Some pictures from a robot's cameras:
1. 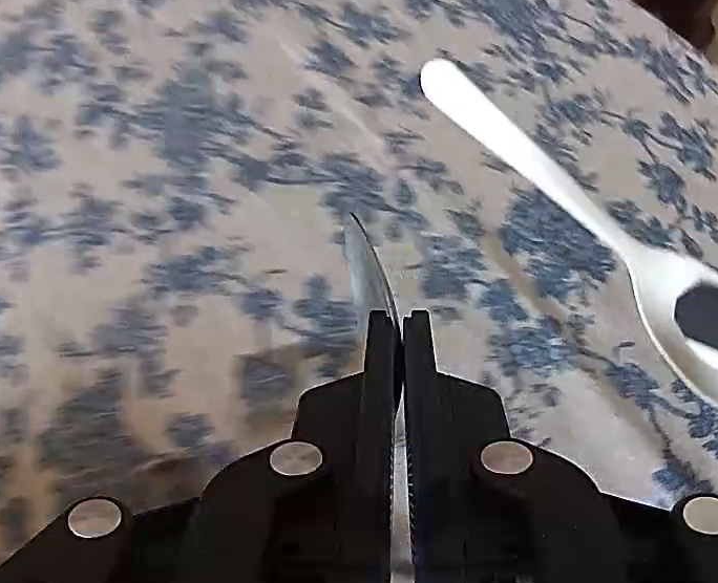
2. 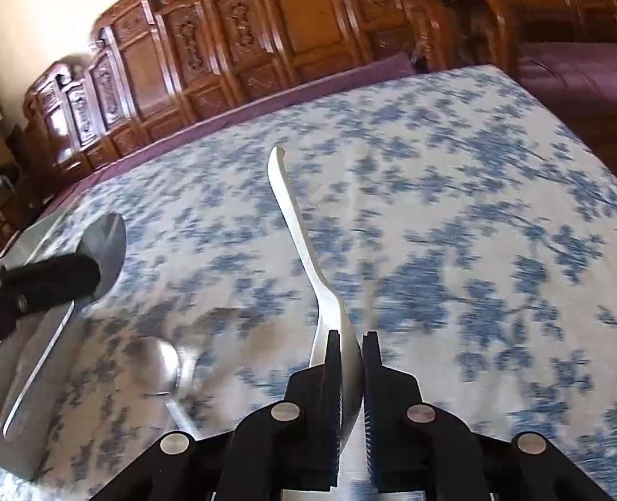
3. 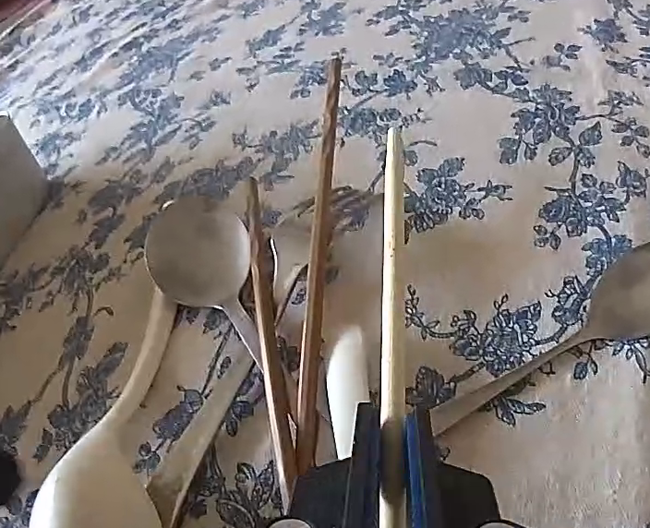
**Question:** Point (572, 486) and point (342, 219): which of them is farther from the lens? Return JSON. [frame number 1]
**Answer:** {"value": "point (342, 219)"}

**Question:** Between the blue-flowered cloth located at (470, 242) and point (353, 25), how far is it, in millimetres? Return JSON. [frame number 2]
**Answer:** {"value_mm": 1073}

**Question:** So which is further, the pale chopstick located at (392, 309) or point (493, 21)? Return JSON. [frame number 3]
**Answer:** {"value": "point (493, 21)"}

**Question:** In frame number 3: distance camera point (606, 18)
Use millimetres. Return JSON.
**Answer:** {"value_mm": 313}

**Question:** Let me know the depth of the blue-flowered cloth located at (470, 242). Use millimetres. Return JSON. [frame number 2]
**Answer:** {"value_mm": 235}

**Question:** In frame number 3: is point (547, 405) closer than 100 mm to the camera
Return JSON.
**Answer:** {"value": false}

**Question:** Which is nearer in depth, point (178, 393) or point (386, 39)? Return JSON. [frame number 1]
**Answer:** {"value": "point (178, 393)"}

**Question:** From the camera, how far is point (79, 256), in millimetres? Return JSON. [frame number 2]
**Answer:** {"value_mm": 129}

